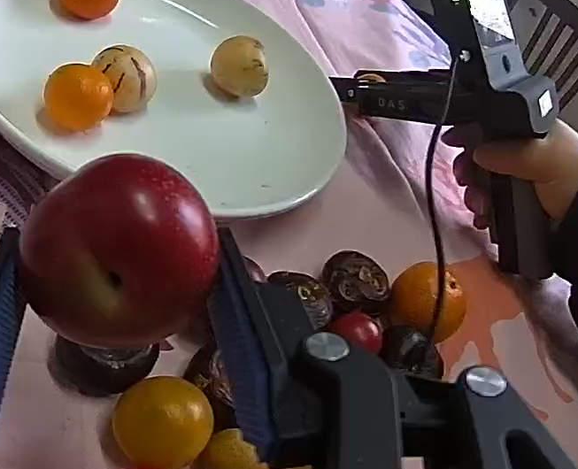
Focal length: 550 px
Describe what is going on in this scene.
Assorted small round fruits are spread over a patterned cloth, with some on a pale plate. One gripper is in the foreground, and a hand at the right holds another black gripper over the cloth.

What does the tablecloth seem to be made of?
Fabric

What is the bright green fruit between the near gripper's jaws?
The fruit between the near gripper's jaws is dark red, not green.

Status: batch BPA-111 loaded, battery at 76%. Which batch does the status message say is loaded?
The loaded batch is BPA-111.

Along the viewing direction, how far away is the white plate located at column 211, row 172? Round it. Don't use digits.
thirty-one centimetres

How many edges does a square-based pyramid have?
A square-based pyramid has eight edges.

